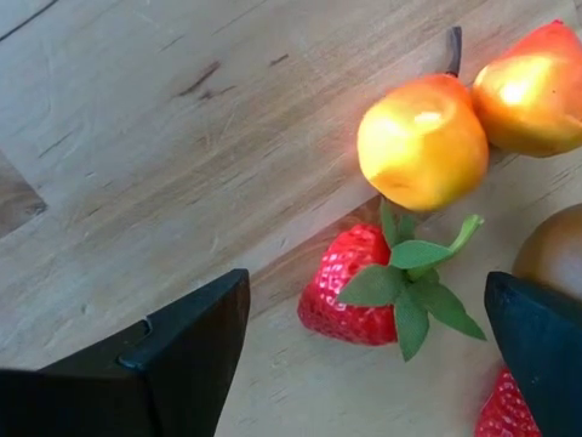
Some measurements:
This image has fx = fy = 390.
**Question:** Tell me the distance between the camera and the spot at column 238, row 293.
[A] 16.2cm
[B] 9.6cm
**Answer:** B

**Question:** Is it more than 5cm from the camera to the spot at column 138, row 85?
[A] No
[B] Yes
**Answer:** B

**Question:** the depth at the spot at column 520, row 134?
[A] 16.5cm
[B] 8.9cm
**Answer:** B

